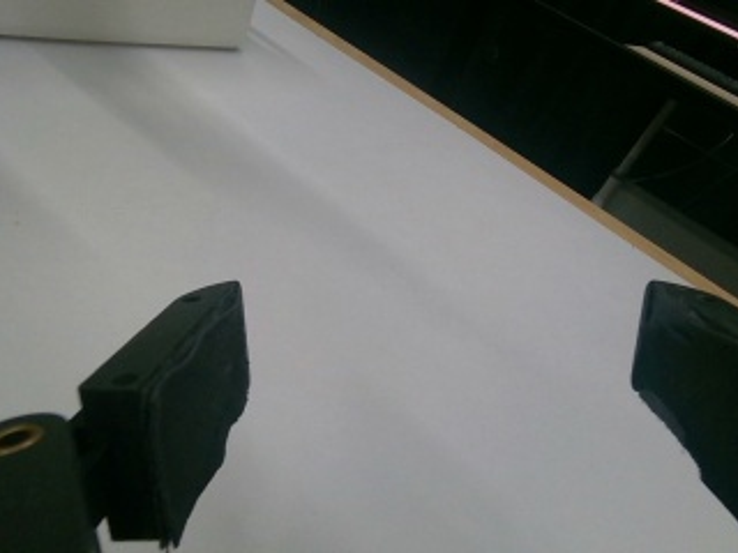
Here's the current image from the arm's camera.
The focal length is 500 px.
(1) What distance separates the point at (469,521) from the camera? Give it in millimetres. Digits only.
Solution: 178
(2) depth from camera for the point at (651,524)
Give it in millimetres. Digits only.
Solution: 204
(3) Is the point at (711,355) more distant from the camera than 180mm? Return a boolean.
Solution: false
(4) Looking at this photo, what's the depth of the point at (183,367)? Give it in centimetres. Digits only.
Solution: 7.1
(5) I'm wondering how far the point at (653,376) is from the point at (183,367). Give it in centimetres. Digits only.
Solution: 7.8
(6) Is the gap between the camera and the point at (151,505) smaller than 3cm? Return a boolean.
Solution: false
